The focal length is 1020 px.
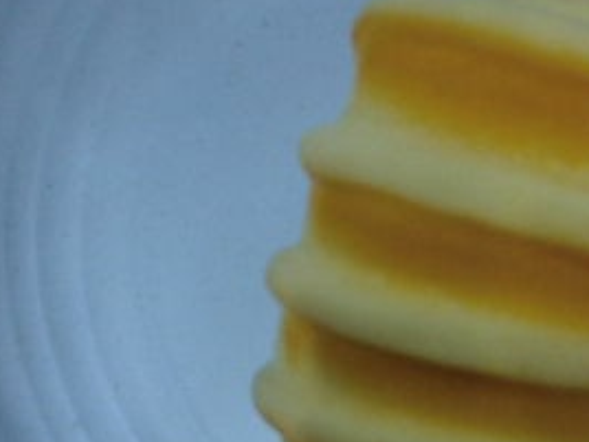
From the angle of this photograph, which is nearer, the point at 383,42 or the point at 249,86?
the point at 383,42

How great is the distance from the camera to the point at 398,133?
122mm

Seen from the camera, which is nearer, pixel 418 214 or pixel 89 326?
pixel 418 214

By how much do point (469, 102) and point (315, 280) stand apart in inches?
1.11

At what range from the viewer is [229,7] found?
0.640 ft

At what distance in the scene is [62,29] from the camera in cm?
19.5

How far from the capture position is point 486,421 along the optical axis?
0.119 m

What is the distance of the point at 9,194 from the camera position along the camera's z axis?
0.204m

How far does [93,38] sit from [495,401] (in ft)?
0.372

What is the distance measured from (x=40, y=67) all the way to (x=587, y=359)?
0.123 m

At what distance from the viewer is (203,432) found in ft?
0.697

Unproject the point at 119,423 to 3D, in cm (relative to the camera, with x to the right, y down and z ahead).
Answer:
(-3.6, 4.2, 21.7)

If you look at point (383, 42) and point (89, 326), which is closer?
point (383, 42)

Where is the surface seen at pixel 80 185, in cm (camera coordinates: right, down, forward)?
(-4.2, -0.7, 20.8)

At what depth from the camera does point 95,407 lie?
216 mm

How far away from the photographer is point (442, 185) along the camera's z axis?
117mm

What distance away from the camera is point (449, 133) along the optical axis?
4.73 inches

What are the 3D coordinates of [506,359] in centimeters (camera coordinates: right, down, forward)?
(2.4, 1.6, 11.5)

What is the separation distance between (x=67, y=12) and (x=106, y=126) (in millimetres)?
23
